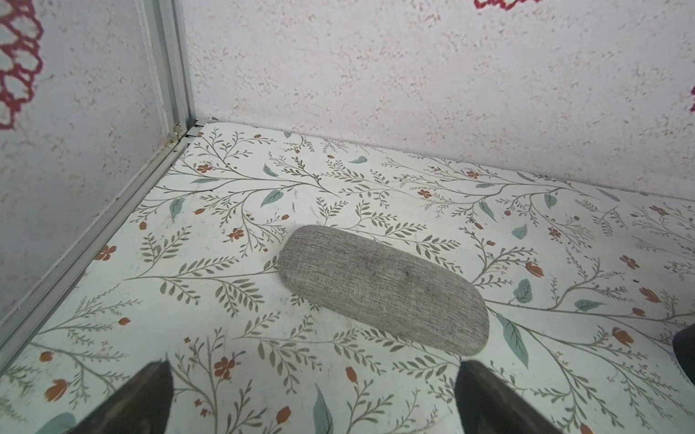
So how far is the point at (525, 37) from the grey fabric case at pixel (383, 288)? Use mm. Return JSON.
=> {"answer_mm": 351}
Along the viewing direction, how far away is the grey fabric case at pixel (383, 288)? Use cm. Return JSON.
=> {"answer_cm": 22.2}
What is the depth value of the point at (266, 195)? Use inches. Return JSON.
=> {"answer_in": 12.7}
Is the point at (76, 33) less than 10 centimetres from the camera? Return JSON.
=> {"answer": false}
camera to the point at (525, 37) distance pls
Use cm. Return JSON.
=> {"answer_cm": 38.1}
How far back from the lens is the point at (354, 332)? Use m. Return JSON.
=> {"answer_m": 0.232}
